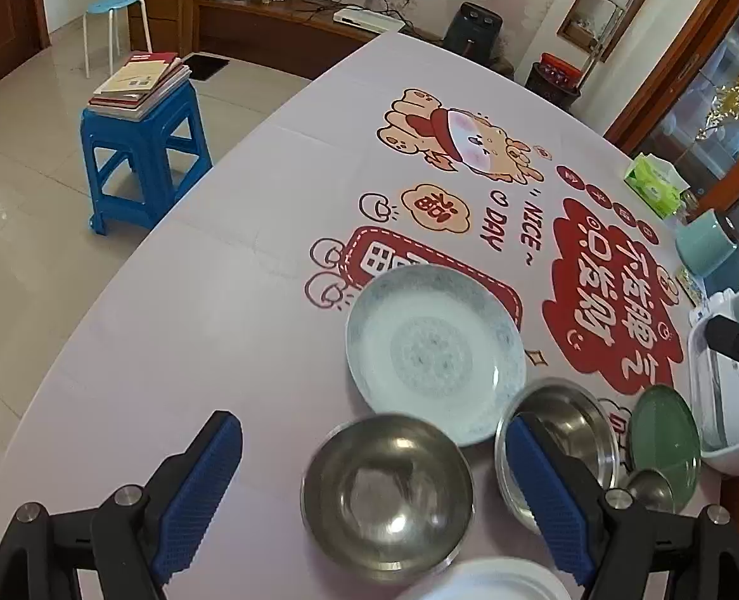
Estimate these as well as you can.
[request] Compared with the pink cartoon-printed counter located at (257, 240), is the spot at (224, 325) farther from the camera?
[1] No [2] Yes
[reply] 1
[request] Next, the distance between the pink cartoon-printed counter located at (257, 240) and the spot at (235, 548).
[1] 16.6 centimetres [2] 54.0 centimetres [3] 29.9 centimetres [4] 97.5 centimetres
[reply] 3
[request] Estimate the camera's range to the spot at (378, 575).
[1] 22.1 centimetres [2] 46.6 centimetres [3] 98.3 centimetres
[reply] 1
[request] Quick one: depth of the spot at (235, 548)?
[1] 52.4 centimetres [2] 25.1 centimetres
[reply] 2
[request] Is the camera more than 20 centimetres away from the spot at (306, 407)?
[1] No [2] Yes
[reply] 2
